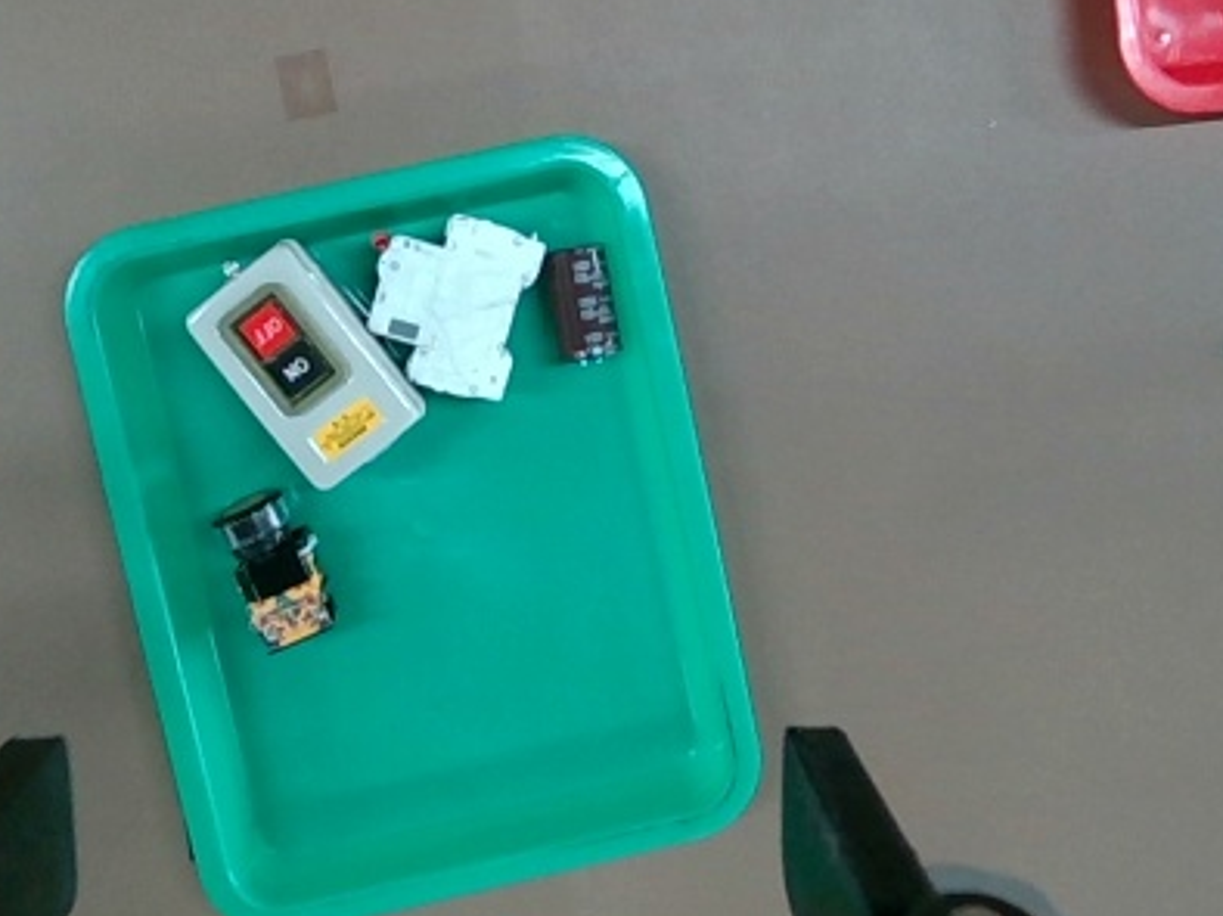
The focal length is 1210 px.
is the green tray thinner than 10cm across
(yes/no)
No
